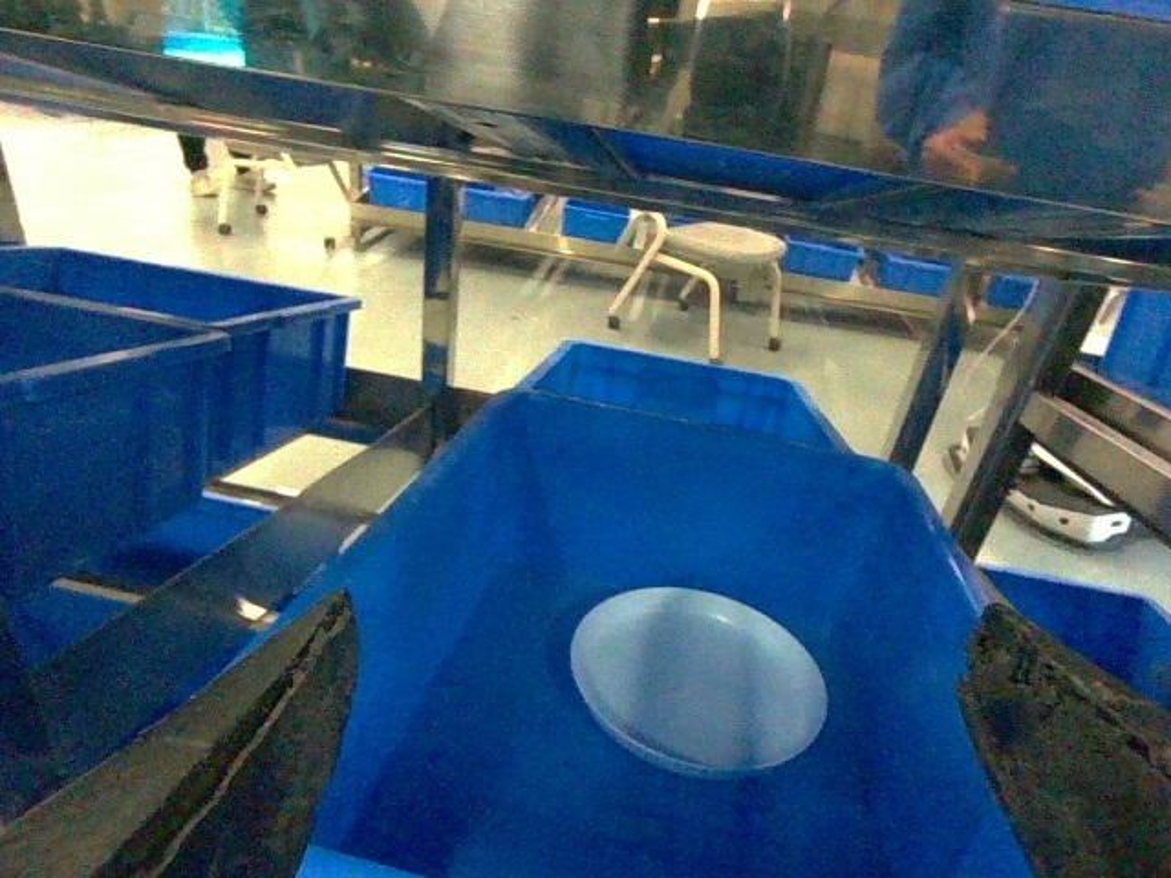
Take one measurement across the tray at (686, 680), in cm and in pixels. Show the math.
Actual size ≈ 18.6 cm
Edges: (569, 651), (826, 715)
Apparent size = √((826 - 569)² + (715 - 651)²) = 265 px
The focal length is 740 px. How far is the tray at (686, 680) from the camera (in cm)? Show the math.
Depth = focal length · actual size / apparent size = 740 · 18.6 / 265 = 51.9 cm
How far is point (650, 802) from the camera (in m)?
0.448
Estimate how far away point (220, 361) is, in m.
0.725
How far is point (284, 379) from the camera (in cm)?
89.9
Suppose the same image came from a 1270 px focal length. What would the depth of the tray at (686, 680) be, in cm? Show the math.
Depth = focal length · actual size / apparent size = 1270 · 18.6 / 265 = 89.1 cm
